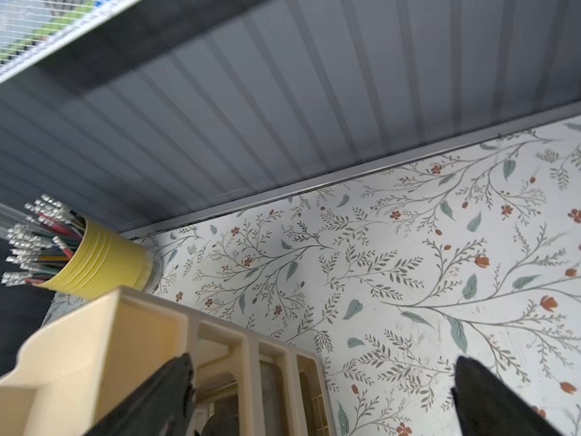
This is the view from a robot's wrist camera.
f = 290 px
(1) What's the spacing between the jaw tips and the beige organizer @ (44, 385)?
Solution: 24.7cm
